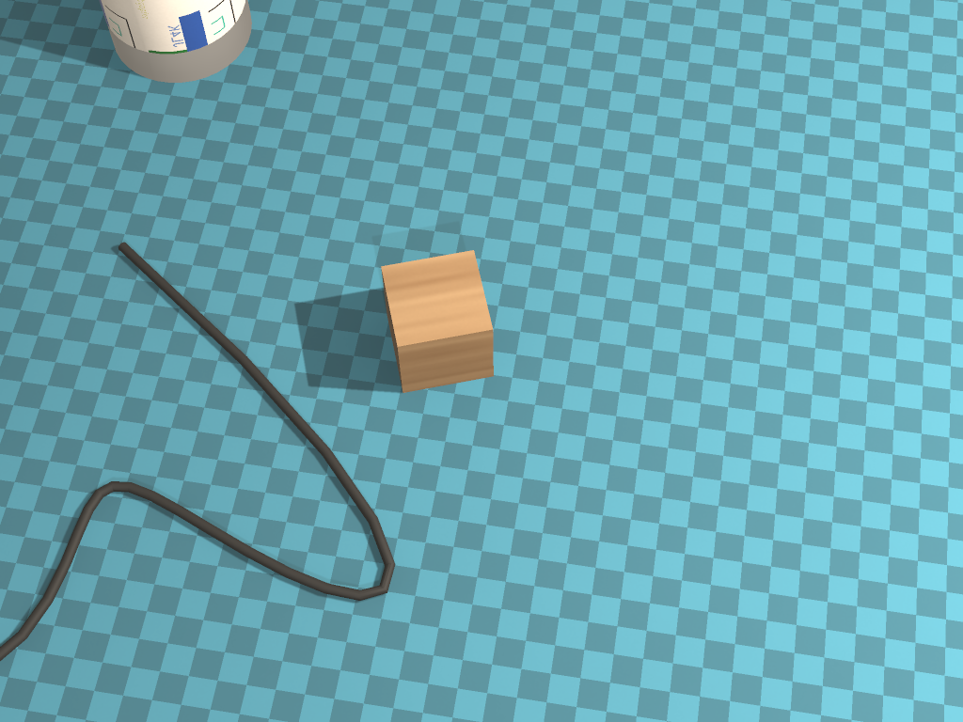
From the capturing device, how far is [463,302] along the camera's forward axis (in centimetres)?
46.0

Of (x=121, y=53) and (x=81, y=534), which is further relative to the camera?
(x=121, y=53)

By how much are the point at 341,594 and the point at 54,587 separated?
3.23 inches

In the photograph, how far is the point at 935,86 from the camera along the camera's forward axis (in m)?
0.534

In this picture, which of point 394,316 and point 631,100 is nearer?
point 394,316

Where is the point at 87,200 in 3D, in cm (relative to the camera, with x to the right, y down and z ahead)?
(-12.9, -5.3, 51.5)

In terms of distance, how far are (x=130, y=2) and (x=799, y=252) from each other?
230 mm

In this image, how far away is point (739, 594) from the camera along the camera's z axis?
1.459ft

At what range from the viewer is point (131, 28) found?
518 mm

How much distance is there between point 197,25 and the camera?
0.518 metres

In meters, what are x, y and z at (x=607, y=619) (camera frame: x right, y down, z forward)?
(0.036, 0.073, 0.441)

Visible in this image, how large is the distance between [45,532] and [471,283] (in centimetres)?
14.4

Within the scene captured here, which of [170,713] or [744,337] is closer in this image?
[170,713]

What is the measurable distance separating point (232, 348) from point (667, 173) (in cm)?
15.4

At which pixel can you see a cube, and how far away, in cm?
[438,321], 45.7 cm

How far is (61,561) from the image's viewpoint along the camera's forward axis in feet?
1.473

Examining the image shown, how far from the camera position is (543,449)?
1.535 feet

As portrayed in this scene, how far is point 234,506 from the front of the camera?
1.509 ft
